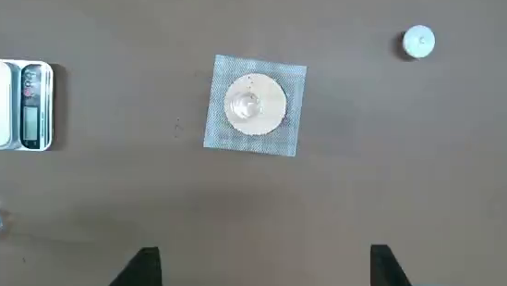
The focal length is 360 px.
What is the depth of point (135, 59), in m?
0.604
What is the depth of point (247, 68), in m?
0.485
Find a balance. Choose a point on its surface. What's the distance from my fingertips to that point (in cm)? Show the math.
Where the fingertips would meet: pixel (268, 248), depth ≈ 15.6 cm
Balance: pixel (21, 83), depth ≈ 57.6 cm
Forward = object depth − fingertip depth = 57.6 − 15.6 = 42.0 cm
Right of the fingertips ≈ -42.5 cm
Down from the fingertips ≈ -11.8 cm
Straight-line distance = √(forward² + right² + down²) = √(42.0² + (-42.5)² + (-11.8)²) = 60.9 cm
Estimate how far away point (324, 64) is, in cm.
60.6
